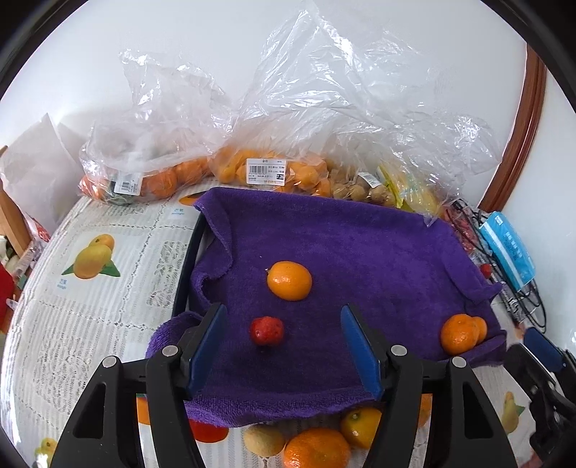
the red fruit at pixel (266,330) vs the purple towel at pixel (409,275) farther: purple towel
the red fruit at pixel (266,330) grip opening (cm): 2.3
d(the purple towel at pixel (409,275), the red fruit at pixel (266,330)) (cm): 18.2
